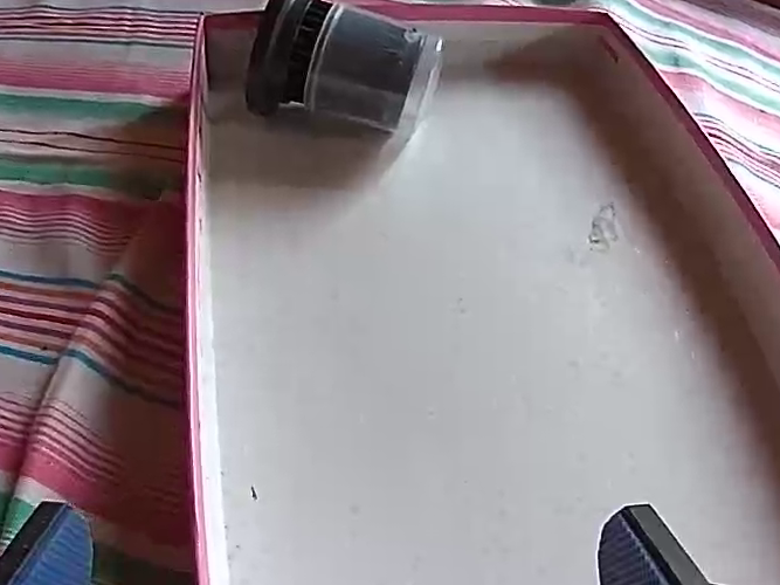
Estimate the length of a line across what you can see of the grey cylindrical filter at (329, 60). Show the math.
Actual size ~ 6.4 cm
Edges: (255, 36), (427, 92)
Size in pixels = sqrt((427 - 255)**2 + (92 - 36)**2) = 181 px
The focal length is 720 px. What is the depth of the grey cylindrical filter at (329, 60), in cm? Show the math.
Depth = focal length * actual size / size in pixels = 720 * 6.4 / 181 = 25.5 cm
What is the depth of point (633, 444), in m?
0.19
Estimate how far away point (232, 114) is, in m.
0.28
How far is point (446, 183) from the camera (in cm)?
25.8
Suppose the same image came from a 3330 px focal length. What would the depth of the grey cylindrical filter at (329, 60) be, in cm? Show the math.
Depth = focal length * actual size / size in pixels = 3330 * 6.4 / 181 = 117.7 cm
